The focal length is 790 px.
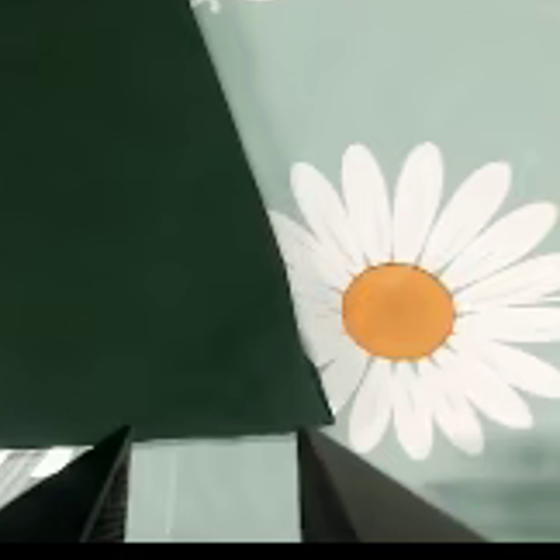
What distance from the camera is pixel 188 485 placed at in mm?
344

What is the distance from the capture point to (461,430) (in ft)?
0.990

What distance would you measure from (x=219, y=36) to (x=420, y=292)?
0.363 ft

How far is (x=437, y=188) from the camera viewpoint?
0.266 m

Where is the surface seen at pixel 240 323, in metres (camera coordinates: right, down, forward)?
(-0.015, 0.017, 0.303)

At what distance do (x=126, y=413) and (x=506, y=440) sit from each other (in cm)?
15.3

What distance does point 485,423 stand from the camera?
298mm

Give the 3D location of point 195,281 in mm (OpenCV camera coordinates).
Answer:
(-32, 1, 301)

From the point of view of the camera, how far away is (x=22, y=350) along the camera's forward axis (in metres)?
0.334

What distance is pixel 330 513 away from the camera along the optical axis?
0.164 m

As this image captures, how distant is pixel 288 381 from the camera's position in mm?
309

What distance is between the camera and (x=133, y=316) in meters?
0.314

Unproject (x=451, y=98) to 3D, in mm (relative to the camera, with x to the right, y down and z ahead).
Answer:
(53, -57, 254)

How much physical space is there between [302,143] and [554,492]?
0.160 meters

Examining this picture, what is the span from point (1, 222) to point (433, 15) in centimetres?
17.9

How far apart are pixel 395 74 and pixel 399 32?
0.49 inches

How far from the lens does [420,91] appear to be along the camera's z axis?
0.255 m
